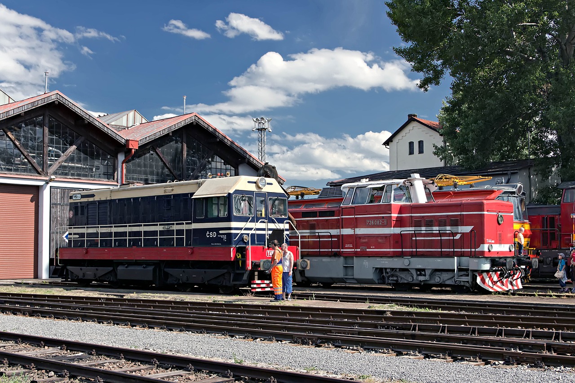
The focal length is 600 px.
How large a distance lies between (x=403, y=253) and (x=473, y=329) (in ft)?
26.5

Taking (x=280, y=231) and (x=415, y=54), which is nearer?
(x=280, y=231)

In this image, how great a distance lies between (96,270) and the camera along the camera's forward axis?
67.7 feet

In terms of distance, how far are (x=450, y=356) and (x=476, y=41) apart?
21196mm

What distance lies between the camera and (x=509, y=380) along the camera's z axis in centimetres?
657

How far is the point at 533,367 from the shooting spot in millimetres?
7180

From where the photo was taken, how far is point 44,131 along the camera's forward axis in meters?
24.5

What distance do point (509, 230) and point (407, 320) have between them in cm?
801

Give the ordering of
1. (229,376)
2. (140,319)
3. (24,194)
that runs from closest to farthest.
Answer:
(229,376) → (140,319) → (24,194)

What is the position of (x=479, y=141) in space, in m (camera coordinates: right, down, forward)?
(9.02, -2.36, 28.08)

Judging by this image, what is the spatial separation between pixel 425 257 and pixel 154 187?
8622mm

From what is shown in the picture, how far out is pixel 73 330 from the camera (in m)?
10.7

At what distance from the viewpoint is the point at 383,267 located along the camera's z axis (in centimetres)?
1780

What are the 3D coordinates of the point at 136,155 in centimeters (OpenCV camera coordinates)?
(-687, -163, 2717)

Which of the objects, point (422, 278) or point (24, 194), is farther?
point (24, 194)

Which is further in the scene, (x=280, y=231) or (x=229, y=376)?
(x=280, y=231)

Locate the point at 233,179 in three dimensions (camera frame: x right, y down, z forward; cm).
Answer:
(-155, -34, 1716)

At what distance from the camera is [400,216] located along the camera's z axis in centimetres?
1767

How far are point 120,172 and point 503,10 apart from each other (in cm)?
1787

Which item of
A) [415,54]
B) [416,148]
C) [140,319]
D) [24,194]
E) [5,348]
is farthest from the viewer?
[416,148]

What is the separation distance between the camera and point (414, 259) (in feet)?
56.5

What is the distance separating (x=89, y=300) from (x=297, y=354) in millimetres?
9187

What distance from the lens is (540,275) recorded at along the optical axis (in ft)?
73.6
